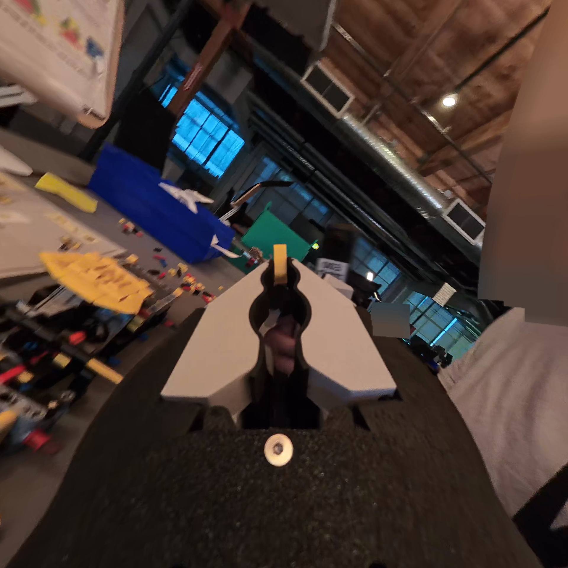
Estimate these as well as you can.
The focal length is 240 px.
The z-distance from the camera to the surface at (242, 504) is 42 millimetres.
The z-distance from the camera to the surface at (129, 38) is 3799 millimetres.
In the depth comparison of the surface at (72, 51) and the surface at (418, 176), the closer one is the surface at (72, 51).
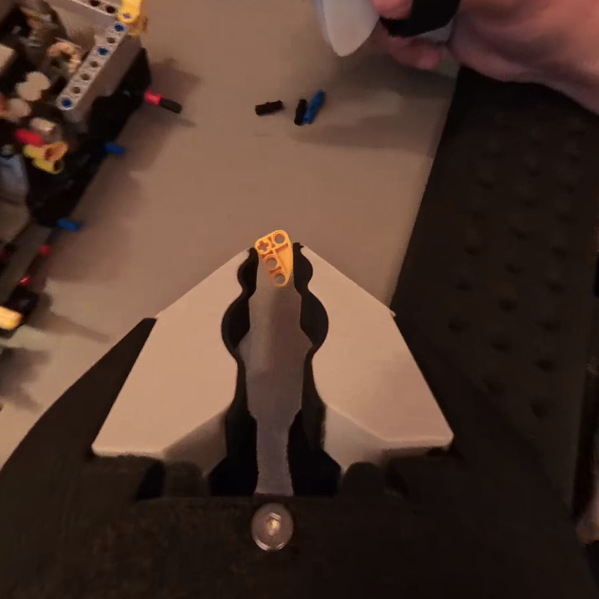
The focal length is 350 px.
The z-distance from the camera to the surface at (192, 61) is 204 millimetres.
The z-distance from the camera to the surface at (313, 481) is 164 millimetres.
In the depth comparison of the surface at (419, 457) and the surface at (486, 15), the closer one is the surface at (419, 457).
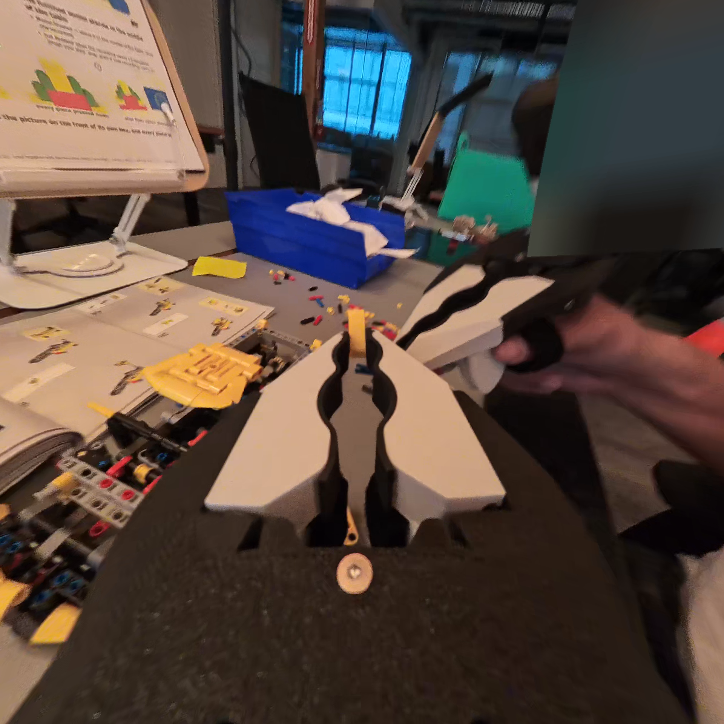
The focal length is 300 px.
The z-distance from the camera to the surface at (583, 488) is 237 millimetres.
The z-distance from the camera to the surface at (422, 478) is 69 millimetres.
In the depth comparison of the surface at (38, 203) and the surface at (529, 43), the closer one is the surface at (38, 203).
